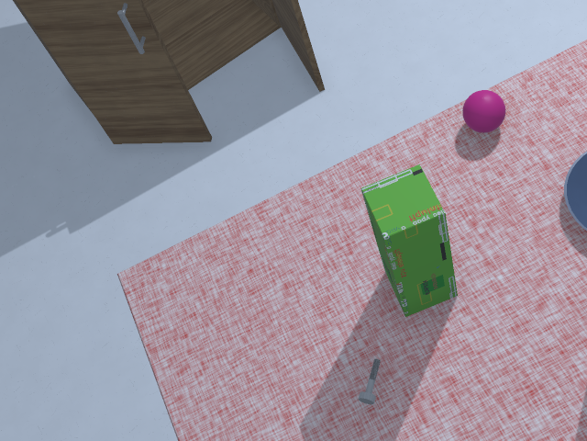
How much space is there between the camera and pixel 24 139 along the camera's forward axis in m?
2.20

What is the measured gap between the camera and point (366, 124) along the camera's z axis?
1.99 metres

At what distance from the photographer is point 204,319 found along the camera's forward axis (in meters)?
1.11

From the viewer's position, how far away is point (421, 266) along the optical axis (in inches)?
37.76

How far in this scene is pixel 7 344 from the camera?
1896 mm

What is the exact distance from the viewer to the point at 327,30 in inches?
85.22

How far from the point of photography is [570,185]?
1.07 meters

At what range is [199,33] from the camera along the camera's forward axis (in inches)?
88.55

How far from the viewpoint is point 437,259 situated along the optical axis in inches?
37.71
